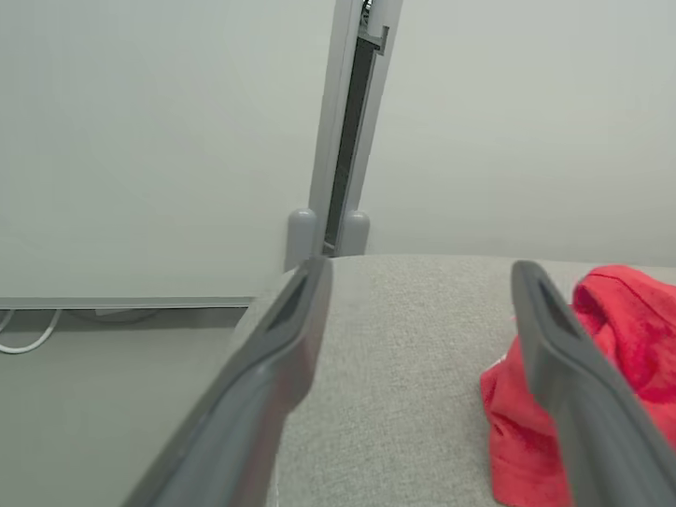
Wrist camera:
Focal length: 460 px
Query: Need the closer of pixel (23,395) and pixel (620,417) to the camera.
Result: Pixel (620,417).
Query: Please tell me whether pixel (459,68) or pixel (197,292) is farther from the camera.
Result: Pixel (197,292).
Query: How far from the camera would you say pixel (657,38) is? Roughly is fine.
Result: 59 centimeters.
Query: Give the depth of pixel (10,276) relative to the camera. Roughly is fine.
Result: 67 centimeters.
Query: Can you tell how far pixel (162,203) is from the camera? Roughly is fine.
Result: 64 centimeters.
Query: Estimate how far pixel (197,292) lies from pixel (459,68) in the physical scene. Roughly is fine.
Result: 49 centimeters.
